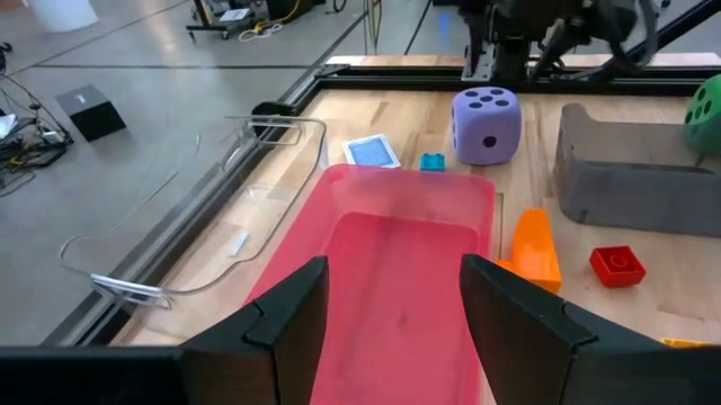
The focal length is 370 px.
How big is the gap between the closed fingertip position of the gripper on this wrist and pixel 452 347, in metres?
0.24

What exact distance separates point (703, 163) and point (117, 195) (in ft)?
8.21

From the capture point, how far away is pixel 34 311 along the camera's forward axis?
1.56 metres

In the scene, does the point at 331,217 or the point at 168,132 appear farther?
the point at 168,132

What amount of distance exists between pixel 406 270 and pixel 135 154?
2613 mm

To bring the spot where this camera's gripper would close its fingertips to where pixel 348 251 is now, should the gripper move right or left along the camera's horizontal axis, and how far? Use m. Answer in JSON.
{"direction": "left", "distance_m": 0.027}

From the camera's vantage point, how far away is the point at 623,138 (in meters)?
0.45

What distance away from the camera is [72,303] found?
1.57m

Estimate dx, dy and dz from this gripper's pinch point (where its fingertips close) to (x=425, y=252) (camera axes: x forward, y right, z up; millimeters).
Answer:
(287, 57, -32)

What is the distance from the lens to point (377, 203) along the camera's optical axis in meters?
0.44

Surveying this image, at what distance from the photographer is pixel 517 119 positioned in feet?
1.47

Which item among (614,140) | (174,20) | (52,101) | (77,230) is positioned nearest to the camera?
(614,140)

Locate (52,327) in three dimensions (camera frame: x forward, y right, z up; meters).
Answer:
(1.488, -1.284, -0.504)

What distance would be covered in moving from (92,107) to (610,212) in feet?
10.38

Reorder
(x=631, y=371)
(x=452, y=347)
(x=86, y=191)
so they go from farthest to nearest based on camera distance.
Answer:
(x=86, y=191) → (x=452, y=347) → (x=631, y=371)

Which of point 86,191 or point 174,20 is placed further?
point 174,20

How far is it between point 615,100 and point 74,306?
79.36 inches

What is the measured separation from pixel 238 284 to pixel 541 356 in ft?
1.23

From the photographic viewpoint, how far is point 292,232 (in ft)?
1.16

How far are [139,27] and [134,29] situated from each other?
0.09 m

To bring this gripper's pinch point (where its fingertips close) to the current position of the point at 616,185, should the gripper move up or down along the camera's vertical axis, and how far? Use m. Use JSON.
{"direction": "up", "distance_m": 0.040}

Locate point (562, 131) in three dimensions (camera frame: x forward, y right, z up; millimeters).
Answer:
(424, 233, 88)

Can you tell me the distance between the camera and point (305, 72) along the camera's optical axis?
3.07 metres

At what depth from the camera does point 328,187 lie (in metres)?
0.42

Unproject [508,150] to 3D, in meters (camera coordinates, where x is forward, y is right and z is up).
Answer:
(0.475, 0.189, 0.073)

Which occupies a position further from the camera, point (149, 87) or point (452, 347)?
point (149, 87)

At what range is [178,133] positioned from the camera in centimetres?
256.6
